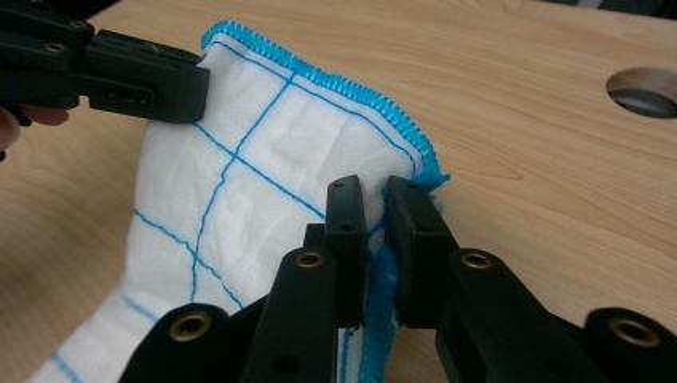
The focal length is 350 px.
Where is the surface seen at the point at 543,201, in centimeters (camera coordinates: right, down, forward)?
(10.9, 0.6, 18.3)

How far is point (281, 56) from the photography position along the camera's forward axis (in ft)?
0.442

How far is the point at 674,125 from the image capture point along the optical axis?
198 mm

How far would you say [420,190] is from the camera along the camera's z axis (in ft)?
0.309

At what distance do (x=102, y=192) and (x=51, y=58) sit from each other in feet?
0.510

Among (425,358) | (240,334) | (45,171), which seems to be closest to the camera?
(240,334)

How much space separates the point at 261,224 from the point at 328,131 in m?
0.037

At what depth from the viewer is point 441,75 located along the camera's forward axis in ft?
0.842

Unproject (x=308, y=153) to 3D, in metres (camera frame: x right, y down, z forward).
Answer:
(-0.009, -0.012, 0.113)

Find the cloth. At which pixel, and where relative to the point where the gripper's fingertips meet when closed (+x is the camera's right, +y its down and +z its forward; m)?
(264, 160), offset (-0.034, -0.017, 0.008)

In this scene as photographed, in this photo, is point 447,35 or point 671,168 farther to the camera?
point 447,35

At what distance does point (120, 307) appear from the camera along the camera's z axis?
7.09 inches

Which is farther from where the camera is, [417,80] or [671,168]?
[417,80]

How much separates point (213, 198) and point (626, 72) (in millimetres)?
274

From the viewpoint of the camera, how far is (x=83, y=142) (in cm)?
27.9

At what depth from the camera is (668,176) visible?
180mm

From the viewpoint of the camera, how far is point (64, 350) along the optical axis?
0.169 m

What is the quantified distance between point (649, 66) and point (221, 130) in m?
0.275
